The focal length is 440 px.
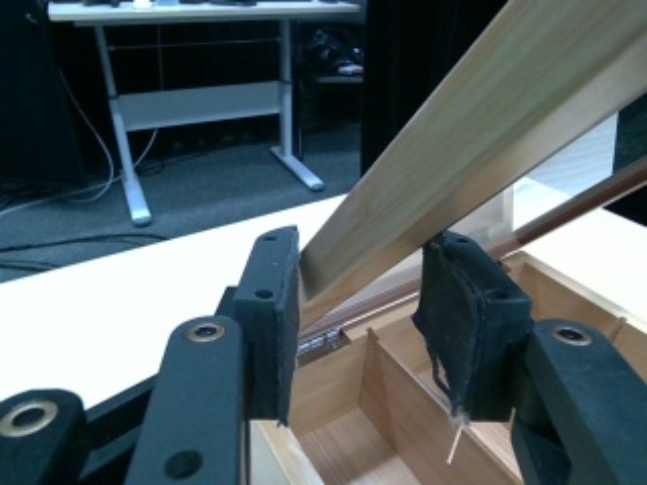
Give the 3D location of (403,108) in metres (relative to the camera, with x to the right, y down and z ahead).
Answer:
(0.280, -0.471, 1.536)

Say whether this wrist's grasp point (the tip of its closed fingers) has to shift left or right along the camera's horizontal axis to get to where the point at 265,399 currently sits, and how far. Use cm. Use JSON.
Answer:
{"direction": "left", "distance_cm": 2.0}

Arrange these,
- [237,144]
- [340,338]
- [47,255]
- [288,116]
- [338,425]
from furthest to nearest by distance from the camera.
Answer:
[237,144], [288,116], [47,255], [338,425], [340,338]

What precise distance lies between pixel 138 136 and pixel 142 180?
213 millimetres

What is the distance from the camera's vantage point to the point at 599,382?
6.1 cm

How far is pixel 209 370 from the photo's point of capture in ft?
0.204

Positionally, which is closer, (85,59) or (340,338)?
(340,338)

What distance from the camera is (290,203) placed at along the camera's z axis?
73.03 inches

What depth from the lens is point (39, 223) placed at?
65.05 inches

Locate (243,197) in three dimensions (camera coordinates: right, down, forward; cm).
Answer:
(-34.2, -19.5, 188.6)

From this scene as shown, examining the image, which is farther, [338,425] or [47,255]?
[47,255]

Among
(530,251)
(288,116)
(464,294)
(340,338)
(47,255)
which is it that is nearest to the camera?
(464,294)

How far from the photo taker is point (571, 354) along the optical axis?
66 mm

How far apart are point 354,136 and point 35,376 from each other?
242.6cm

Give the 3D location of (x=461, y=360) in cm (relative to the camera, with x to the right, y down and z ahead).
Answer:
(2.6, 2.2, 8.3)

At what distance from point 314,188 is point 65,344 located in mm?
1666

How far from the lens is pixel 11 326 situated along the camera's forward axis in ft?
1.130

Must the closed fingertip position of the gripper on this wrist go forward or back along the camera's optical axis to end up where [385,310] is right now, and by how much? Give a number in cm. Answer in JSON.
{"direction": "forward", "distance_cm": 14.4}

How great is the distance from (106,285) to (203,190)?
1590mm

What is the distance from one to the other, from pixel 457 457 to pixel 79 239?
166.3cm

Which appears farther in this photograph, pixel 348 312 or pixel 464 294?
pixel 348 312

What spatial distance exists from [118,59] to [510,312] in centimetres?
197.4

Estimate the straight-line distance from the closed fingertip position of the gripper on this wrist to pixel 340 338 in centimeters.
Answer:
13.8

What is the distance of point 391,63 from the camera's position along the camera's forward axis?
1463 mm

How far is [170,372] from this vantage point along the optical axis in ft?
0.202

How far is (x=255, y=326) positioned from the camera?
0.252 feet

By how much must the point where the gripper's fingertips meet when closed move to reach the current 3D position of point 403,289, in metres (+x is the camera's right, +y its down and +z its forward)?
(0.040, 0.022, 0.159)
